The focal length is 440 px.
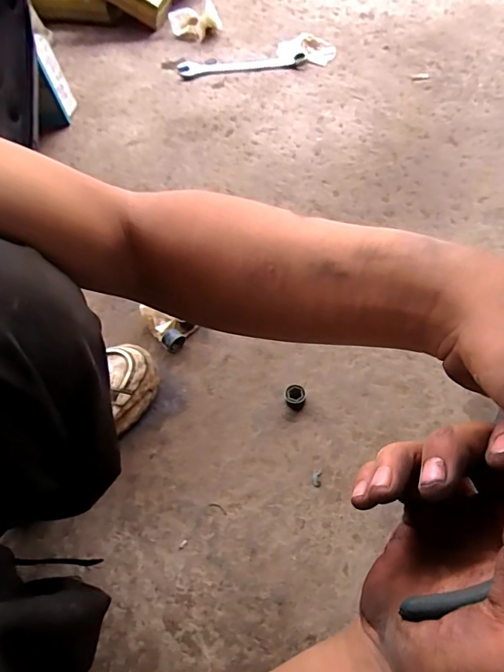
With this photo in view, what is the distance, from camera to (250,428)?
0.600 m

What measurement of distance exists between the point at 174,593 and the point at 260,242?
449 mm

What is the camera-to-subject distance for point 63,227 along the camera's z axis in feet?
0.839

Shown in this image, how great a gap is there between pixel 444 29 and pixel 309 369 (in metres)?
0.905

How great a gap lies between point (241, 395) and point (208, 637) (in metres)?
0.310

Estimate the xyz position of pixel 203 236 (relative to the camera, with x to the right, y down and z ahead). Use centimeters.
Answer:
(-2.5, -5.2, 26.3)

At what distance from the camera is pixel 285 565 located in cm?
49.1

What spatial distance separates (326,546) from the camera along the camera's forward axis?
0.495 meters

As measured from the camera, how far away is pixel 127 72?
44.47 inches

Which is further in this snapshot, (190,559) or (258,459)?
(258,459)

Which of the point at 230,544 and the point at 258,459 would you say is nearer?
the point at 230,544

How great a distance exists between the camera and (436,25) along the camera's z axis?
107.7cm

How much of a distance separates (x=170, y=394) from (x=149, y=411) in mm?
38

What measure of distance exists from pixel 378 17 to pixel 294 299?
44.65 inches

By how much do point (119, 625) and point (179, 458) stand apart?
0.209 m

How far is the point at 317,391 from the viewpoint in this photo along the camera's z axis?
0.616 m

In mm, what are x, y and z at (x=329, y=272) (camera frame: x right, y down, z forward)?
(39, -28, 216)

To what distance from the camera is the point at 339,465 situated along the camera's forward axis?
21.51 inches

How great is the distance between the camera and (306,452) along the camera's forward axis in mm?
565

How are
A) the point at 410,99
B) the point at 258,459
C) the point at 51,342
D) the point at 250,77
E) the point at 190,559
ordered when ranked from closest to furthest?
the point at 51,342
the point at 190,559
the point at 258,459
the point at 410,99
the point at 250,77

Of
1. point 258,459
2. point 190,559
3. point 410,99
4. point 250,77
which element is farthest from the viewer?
point 250,77

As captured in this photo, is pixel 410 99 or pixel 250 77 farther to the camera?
pixel 250 77

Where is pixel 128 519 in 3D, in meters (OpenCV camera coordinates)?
(-0.158, 0.242, 0.555)
